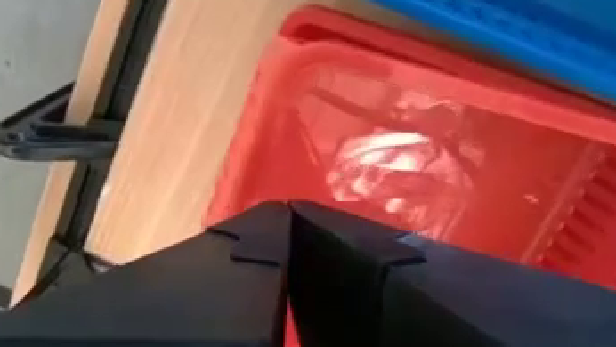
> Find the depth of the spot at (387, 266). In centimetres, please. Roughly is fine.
8 centimetres
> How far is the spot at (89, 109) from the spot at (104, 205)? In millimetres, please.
50 millimetres
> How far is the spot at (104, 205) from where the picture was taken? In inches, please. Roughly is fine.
11 inches
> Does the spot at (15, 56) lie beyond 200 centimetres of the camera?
no
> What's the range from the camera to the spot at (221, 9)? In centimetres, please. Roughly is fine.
24 centimetres
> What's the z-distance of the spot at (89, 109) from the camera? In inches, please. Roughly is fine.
11 inches
